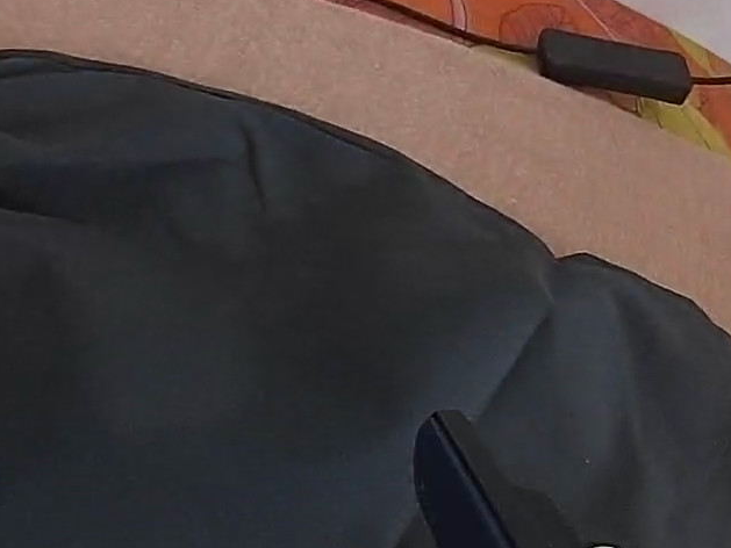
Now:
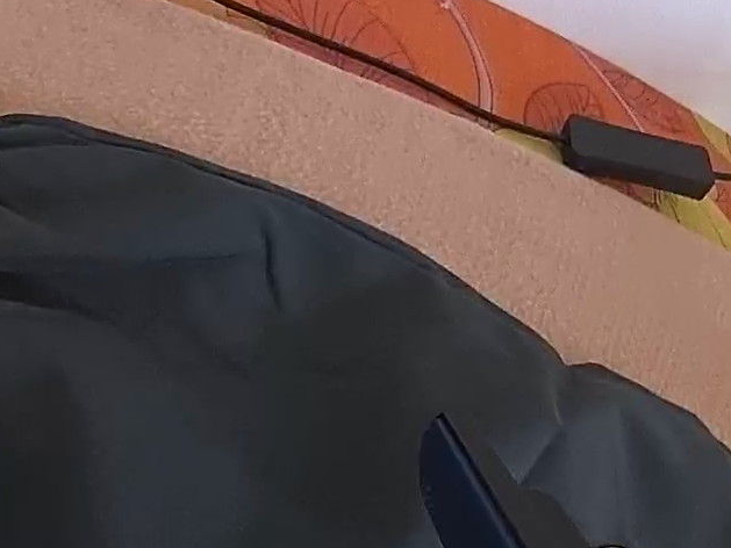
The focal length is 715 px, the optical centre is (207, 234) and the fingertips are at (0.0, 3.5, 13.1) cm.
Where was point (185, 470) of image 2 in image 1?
[179, 356]
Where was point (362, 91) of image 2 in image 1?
[336, 16]
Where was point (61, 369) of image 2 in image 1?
[52, 267]
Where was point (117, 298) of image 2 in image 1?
[106, 204]
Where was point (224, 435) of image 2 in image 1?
[216, 323]
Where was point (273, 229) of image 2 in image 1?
[255, 136]
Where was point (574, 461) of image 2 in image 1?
[569, 337]
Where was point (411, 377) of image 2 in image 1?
[397, 267]
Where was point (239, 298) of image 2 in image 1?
[224, 200]
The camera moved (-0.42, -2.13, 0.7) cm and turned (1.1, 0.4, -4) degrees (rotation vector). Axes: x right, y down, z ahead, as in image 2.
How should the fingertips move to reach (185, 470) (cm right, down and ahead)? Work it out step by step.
Match in image 1: (179, 356)
Lens distortion: too large to triangulate
Estimated depth ≈ 14.3 cm
Right of the camera ≈ -0.5 cm
Down from the camera ≈ 4.9 cm
Offset = (right, down, depth) − fingertips = (-0.5, 4.9, 14.3) − (0.0, 3.5, 13.1) = (-0.5, 1.4, 1.2) cm
Is that point where the fingertips would close? maybe
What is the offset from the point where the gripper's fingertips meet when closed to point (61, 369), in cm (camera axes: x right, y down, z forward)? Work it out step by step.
Match in image 1: (52, 267)
Lens distortion: small
With the camera's turn undone = (52, 267) rotated by (-1.1, -0.4, 4) degrees = (44, 270)
Disparity in y = 270 − 369 = -99 px
Pixels from centre = 270 − 234 = 36 px
Depth = (focal length × move down − pixels from centre × move ahead) ÷ disparity = (715 × (-2.13) − 36 × 0.7) ÷ (-99) = (-1522.95 − 25.2) ÷ (-99) = -1548.15 ÷ (-99) = 15.6 cm
Right of the camera ≈ -3.3 cm
Down from the camera ≈ 3.1 cm
Offset = (right, down, depth) − fingertips = (-3.3, 3.1, 15.6) − (0.0, 3.5, 13.1) = (-3.3, -0.4, 2.5) cm
Is that point where the fingertips would close? no
